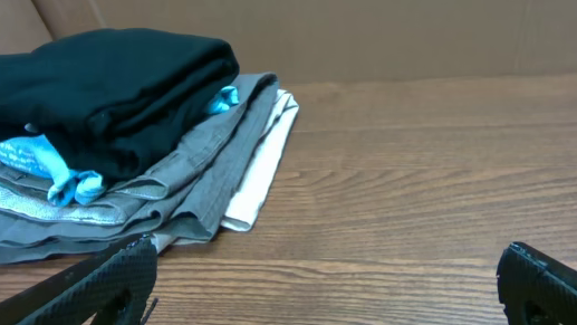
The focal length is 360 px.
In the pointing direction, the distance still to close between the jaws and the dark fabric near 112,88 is 22.9 cm.
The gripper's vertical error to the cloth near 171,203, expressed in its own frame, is 11.2 cm down.
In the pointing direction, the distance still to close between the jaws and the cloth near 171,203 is 16.5 cm.
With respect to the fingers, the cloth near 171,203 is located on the left.
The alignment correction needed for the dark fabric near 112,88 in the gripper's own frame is 19.3 cm to the left and 3.7 cm down.
